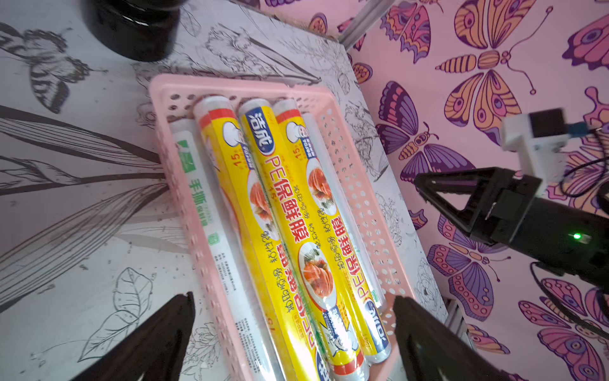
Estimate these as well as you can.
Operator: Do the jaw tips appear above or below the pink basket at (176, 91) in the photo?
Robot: below
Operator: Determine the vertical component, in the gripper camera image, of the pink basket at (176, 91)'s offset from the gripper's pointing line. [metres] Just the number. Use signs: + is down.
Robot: -0.073
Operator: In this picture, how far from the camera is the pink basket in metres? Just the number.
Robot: 0.190
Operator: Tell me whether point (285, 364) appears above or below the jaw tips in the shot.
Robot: below
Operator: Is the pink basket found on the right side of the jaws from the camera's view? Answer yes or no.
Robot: no
